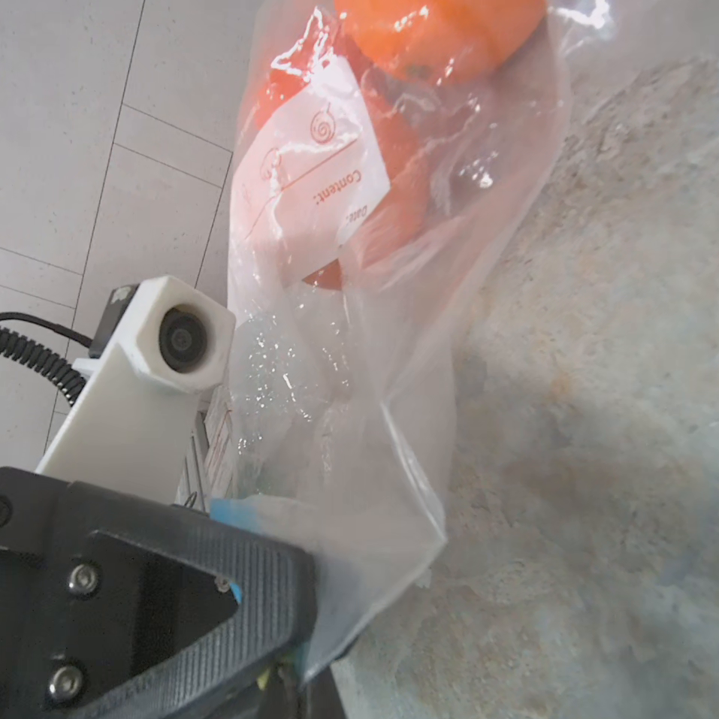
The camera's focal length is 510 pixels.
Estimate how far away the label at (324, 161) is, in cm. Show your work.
True span ~ 6.8 cm
Opposite edges: (252, 245), (368, 112)
Span in pixels = sqrt((368 - 252)**2 + (245 - 112)**2) = 176 px
Depth = focal length * true span / span in pixels = 510 * 6.8 / 176 = 19.7 cm
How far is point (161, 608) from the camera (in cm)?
14.6
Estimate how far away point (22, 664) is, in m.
0.135
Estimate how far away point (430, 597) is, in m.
0.170
